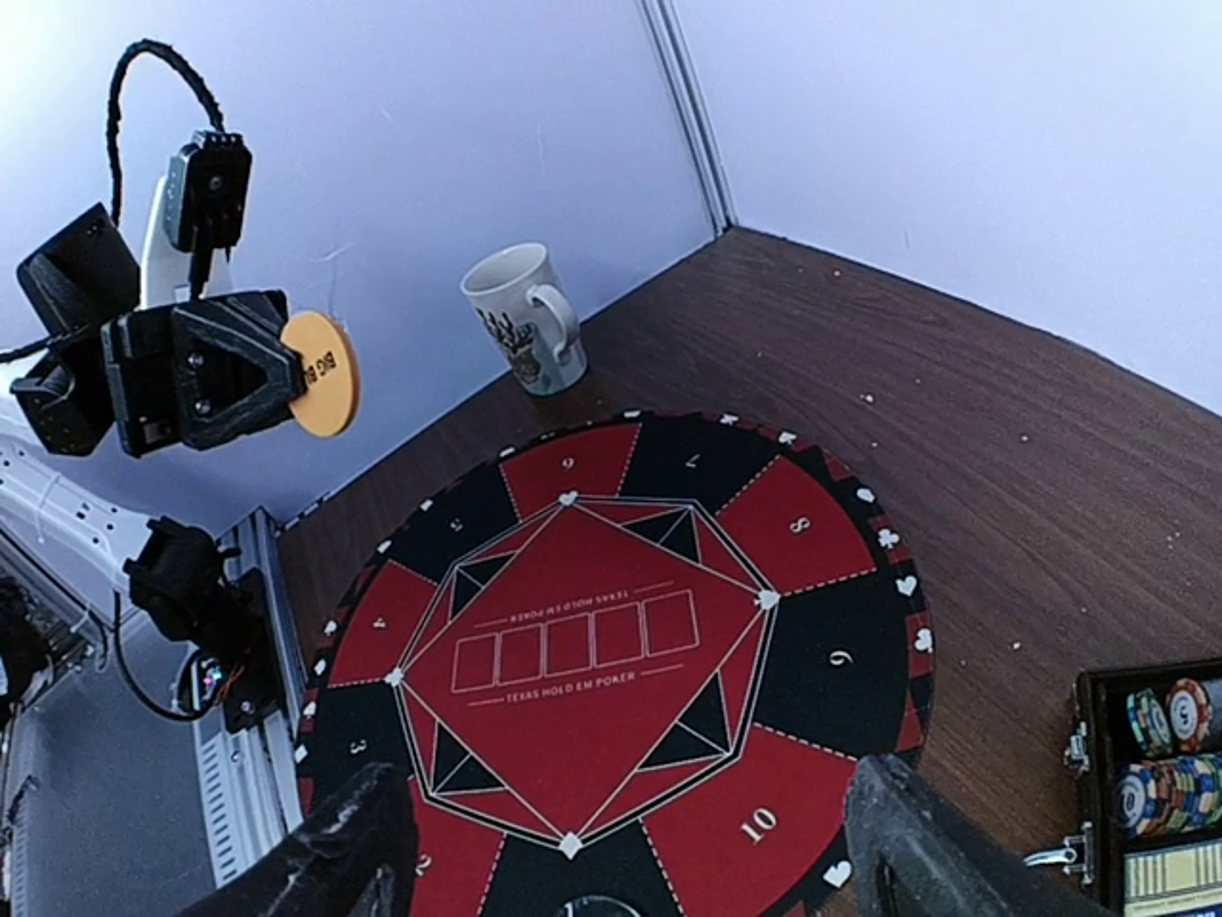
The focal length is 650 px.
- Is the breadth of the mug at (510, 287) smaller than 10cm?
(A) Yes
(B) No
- A
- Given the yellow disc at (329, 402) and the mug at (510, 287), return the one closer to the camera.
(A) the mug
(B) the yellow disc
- B
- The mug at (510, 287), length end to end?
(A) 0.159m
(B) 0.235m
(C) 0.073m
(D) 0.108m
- A
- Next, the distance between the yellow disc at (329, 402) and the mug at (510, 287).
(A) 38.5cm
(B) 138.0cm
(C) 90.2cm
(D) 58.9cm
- A
